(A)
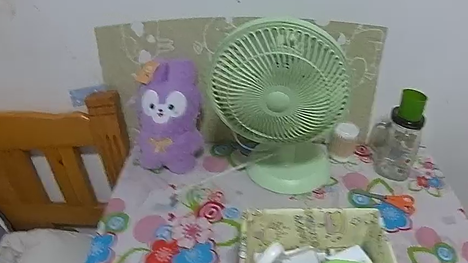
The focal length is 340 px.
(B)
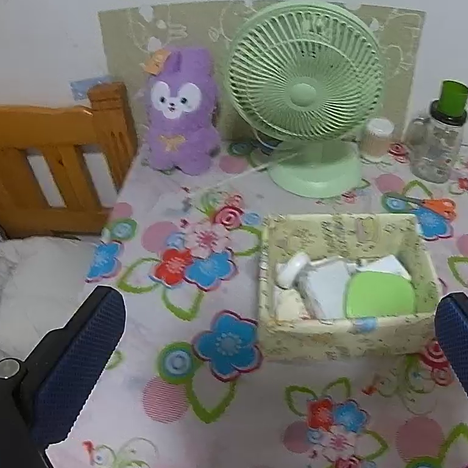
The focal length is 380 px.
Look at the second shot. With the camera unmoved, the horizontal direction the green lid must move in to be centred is left.
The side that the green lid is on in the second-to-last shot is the right.
